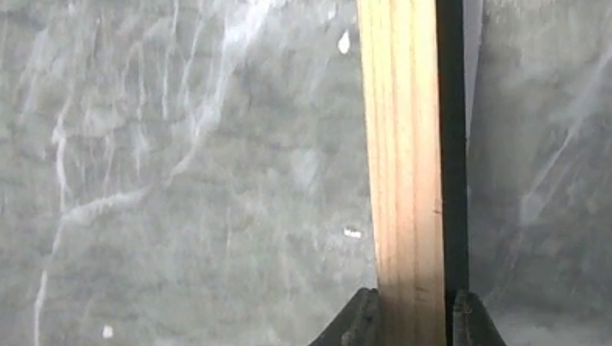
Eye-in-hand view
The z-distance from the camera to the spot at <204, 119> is 6.8 inches.
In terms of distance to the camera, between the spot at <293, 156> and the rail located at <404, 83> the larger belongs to the spot at <293, 156>.
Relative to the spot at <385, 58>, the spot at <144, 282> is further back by 2.7 inches.
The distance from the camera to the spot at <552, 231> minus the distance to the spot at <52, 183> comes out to -2.4 inches.
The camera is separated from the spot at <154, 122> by 7.1 inches.
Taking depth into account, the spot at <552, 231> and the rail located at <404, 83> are 1.9 inches apart.
